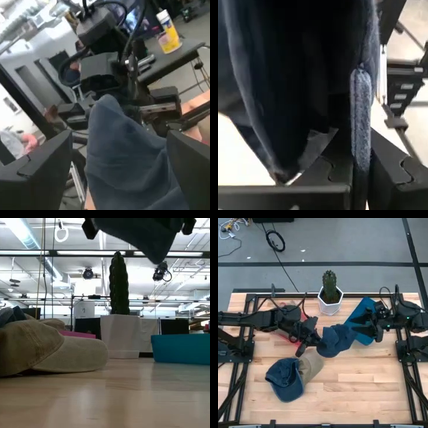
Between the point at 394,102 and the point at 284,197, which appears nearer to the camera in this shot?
the point at 284,197

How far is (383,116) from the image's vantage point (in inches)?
23.49

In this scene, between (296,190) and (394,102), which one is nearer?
(296,190)

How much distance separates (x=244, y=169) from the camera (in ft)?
1.351

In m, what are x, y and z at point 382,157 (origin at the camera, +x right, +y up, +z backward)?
(0.018, -0.016, -0.074)

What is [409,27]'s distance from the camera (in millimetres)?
3473

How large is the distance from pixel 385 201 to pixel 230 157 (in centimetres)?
39.9

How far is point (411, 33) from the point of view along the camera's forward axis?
3314mm

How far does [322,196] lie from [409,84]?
782 millimetres

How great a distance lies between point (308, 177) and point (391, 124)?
0.535 meters

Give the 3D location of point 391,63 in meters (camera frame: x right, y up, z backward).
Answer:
(0.221, 0.134, -0.762)

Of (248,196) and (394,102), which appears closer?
(248,196)

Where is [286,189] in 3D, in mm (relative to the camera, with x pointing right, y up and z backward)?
(-5, -12, -36)

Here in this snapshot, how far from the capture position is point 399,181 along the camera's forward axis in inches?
2.40

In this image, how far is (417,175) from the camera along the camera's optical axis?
6.3 centimetres

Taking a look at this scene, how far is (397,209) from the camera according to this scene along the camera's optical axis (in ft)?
0.198

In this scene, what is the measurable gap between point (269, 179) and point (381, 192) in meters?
0.367

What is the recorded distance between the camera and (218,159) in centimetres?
41.4

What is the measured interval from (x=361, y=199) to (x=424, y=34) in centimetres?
383.5

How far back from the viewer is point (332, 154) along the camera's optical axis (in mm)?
78
